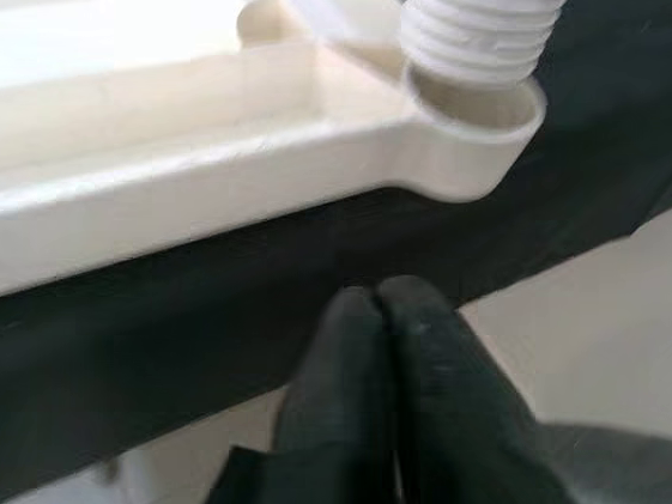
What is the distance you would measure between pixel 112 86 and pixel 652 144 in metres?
0.255

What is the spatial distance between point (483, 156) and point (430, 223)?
3.6 centimetres

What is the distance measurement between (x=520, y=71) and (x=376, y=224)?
7.1 cm

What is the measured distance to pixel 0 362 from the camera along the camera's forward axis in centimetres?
14.2

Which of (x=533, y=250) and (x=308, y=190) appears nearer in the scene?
(x=308, y=190)

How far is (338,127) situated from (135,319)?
0.089m

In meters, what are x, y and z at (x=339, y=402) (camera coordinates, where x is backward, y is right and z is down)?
(-0.065, 0.001, 0.020)

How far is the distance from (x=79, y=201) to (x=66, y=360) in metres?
0.052

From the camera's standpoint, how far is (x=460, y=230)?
21.0 centimetres

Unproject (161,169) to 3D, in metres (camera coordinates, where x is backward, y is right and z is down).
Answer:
(-0.139, -0.049, -0.023)

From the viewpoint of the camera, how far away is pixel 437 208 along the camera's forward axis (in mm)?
195

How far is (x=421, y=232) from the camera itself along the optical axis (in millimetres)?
197

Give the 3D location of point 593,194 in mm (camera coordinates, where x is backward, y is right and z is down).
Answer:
(-252, 136, -30)

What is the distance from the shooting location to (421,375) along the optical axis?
0.224 feet

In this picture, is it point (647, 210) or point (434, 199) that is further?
point (647, 210)

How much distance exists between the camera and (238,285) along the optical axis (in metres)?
0.169

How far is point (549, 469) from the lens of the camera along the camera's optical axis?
58 mm

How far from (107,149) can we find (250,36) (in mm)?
71

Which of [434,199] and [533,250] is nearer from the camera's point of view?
[434,199]

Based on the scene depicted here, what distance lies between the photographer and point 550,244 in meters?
0.272

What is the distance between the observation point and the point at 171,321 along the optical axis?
0.163 m
